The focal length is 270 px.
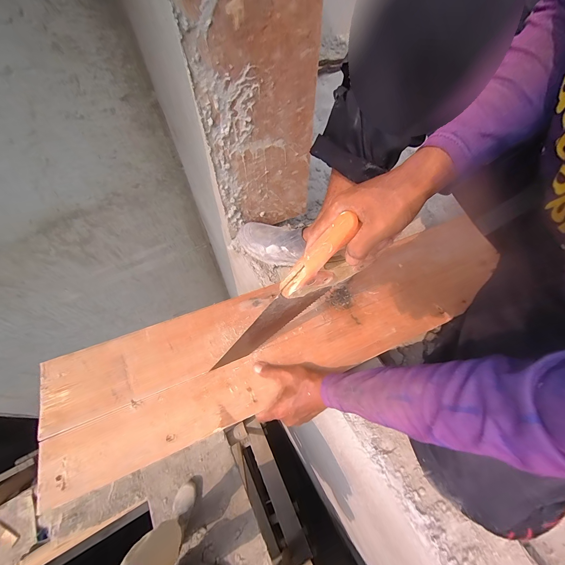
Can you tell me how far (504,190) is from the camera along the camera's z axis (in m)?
0.324

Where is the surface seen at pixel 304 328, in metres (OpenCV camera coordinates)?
(0.043, 0.089, 0.519)

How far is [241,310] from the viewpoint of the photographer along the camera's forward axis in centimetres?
52.4

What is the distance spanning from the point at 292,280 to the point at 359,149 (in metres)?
0.242

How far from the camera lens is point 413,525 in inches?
14.88

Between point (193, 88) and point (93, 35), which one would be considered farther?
point (93, 35)

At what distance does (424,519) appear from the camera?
1.252 ft

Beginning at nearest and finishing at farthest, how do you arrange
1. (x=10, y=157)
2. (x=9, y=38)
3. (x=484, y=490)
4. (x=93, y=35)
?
(x=484, y=490), (x=9, y=38), (x=93, y=35), (x=10, y=157)

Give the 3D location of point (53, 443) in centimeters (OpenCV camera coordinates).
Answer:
(-33.4, 23.5, 39.1)

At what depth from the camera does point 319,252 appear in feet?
0.988

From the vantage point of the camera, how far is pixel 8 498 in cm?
131.6

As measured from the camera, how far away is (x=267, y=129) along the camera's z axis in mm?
462

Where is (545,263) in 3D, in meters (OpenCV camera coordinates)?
(0.331, -0.024, 0.336)

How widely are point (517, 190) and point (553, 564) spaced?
0.545 m

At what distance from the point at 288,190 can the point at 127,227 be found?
603 mm

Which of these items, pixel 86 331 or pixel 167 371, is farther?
pixel 86 331

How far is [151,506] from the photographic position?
4.156ft

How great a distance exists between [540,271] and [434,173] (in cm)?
21.7

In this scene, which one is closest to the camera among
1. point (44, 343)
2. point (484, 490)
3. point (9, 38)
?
point (484, 490)

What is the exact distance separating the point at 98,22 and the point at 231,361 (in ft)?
2.346

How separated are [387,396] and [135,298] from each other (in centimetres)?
113.6

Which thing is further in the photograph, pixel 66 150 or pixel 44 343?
pixel 44 343

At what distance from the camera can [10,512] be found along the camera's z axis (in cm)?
126.7
